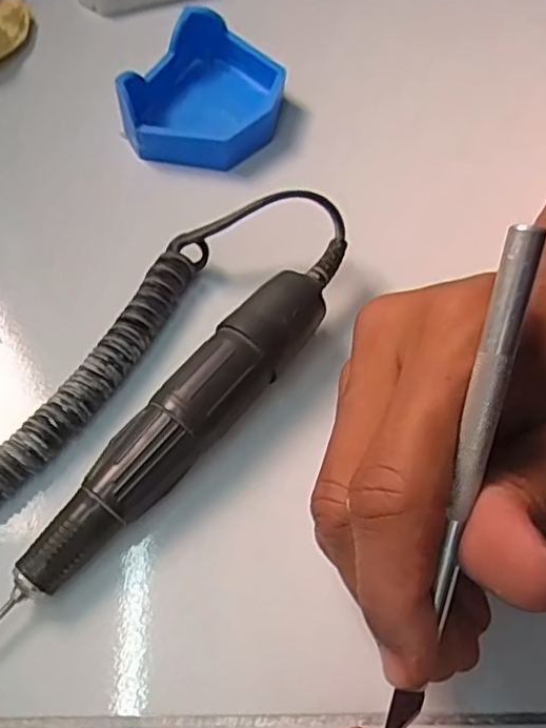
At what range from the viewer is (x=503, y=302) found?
0.146m

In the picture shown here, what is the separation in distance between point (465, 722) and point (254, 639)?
2.80 inches

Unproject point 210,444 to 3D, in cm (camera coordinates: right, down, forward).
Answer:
(-2.2, 2.9, 22.8)

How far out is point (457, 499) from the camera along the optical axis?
0.506ft

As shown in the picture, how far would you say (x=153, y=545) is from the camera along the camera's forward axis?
8.51 inches

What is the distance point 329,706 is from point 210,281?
172 mm

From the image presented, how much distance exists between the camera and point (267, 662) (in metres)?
0.203

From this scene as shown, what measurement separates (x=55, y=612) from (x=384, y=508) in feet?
0.410

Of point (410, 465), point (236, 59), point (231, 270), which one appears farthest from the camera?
point (236, 59)

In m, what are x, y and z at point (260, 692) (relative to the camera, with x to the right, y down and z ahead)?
(-0.004, 0.106, 0.198)

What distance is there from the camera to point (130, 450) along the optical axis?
21.5 centimetres

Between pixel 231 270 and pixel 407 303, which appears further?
pixel 231 270

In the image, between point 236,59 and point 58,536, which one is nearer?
point 58,536

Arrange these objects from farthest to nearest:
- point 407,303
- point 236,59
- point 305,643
1. point 236,59
2. point 305,643
3. point 407,303

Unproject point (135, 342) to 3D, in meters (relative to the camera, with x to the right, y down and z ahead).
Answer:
(-0.054, -0.007, 0.250)

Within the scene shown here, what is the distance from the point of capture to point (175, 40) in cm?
33.0

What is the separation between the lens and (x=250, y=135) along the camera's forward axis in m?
0.311

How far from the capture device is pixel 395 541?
0.478 ft

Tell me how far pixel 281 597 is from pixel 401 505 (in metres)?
0.086

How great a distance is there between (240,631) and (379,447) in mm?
94

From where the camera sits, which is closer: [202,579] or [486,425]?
[486,425]

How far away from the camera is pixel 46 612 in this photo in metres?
0.205

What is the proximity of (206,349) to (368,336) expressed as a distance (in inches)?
2.81
